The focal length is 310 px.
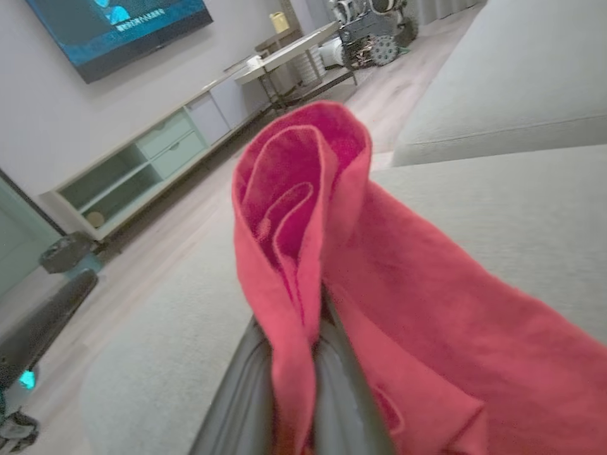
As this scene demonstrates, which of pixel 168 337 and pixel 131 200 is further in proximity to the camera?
pixel 131 200

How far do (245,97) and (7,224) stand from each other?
6.503 feet

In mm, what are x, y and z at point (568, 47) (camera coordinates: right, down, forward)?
(434, -297, 529)

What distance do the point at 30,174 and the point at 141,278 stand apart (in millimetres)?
1005

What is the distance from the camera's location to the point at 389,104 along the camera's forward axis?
183.3cm

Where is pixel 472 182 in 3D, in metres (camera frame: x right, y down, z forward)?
(0.182, -0.047, 0.345)

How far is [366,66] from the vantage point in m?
2.79

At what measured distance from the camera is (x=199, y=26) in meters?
2.52

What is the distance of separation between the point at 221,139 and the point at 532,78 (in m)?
2.16

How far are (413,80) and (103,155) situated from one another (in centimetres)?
195.8

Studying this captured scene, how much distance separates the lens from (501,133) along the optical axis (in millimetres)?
489

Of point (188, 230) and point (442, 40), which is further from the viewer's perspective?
point (442, 40)

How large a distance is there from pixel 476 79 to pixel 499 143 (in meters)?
0.18

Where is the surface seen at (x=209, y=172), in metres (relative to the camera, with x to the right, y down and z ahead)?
(-0.724, -0.418, 2.425)

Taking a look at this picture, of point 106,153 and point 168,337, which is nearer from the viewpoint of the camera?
point 168,337

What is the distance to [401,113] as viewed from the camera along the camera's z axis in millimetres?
1636

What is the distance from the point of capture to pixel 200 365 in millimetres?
311

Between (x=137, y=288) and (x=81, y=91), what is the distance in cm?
139.5

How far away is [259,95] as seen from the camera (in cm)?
264.3

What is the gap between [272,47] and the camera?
2.76 m

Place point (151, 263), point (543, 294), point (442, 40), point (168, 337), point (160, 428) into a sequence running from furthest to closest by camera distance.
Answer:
point (442, 40)
point (151, 263)
point (168, 337)
point (160, 428)
point (543, 294)

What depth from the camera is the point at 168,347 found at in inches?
14.13

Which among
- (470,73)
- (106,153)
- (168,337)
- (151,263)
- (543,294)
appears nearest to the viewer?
(543,294)
